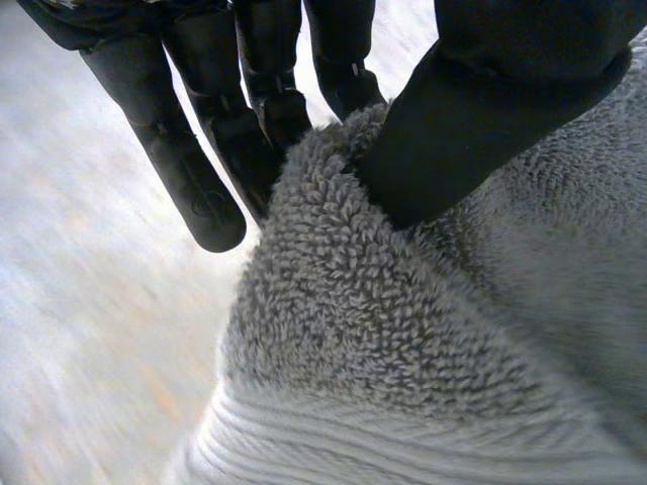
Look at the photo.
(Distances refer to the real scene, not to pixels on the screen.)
Point 126,470 is how far from point 162,372?
Approx. 13.1 cm.
What's the camera's distance to point 162,372?
Approx. 59.0 cm.
Hey, which is nearer the camera, point 208,291 or point 171,445?
Point 171,445.
Range to point 202,355?
Approx. 59.9 cm.
Please verify whether the lens is less than 26 cm from point 116,420. Answer yes or no.
No.
Estimate the camera's range to point 98,388.
Approx. 58.2 cm.
Range to point 126,470?
Approx. 53.4 cm.
Now find how far point 171,445 is from point 208,291.
Approx. 22.5 cm.
